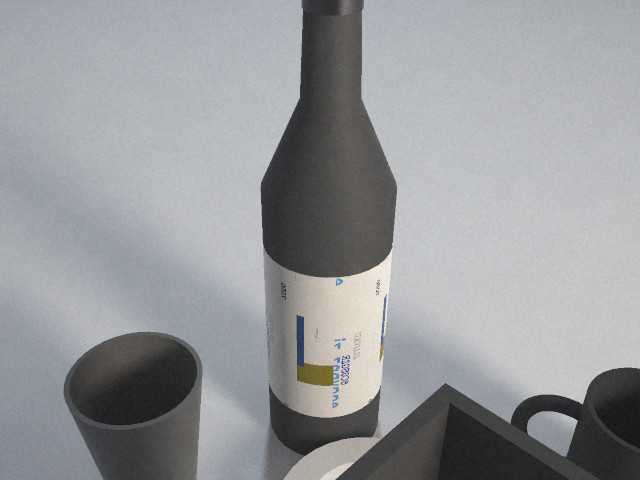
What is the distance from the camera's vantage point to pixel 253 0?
1365 millimetres

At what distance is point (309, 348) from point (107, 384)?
12.7 centimetres

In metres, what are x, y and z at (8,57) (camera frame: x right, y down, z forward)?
(-0.482, -0.283, 1.088)

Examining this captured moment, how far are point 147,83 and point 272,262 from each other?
691mm

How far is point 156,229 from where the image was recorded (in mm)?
691

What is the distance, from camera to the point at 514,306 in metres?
0.598

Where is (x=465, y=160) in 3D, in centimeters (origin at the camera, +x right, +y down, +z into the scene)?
(17.0, -9.3, 81.9)

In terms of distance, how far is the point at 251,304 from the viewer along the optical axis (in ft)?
1.956

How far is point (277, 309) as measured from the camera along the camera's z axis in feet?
1.345

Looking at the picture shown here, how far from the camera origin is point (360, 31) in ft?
1.110

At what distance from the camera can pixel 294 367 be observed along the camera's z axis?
42.5cm

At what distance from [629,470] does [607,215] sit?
1.304ft

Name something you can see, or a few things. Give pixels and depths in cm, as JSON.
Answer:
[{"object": "mug", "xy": [590, 432], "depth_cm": 39.2}]

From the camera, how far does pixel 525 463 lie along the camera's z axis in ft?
0.656

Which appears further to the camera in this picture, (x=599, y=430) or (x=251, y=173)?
(x=251, y=173)

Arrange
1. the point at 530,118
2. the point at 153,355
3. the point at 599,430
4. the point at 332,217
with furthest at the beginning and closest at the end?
the point at 530,118
the point at 153,355
the point at 599,430
the point at 332,217

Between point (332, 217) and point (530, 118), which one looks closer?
point (332, 217)

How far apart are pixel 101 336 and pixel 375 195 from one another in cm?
29.9
